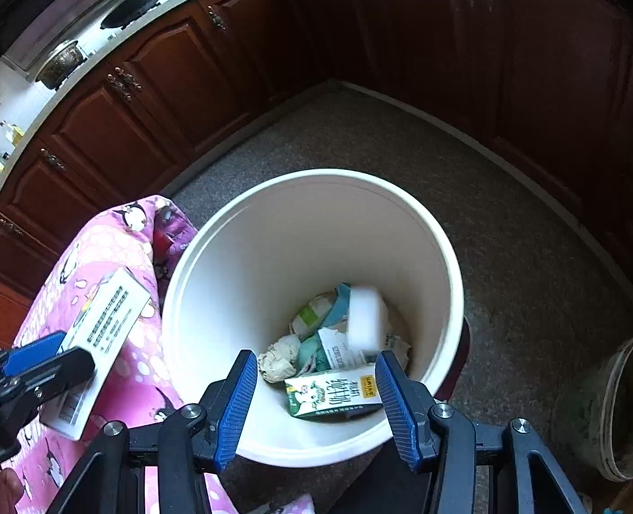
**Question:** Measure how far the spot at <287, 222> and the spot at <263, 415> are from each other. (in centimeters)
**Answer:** 22.3 centimeters

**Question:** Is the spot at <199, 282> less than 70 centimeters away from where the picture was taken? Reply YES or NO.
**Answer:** YES

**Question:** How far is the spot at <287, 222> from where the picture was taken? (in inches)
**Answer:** 12.8 inches

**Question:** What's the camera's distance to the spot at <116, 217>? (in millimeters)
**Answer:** 290 millimeters

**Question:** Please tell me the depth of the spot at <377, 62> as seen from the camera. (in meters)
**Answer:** 0.862 meters

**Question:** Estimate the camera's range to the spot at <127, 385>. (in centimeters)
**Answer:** 15.5 centimeters

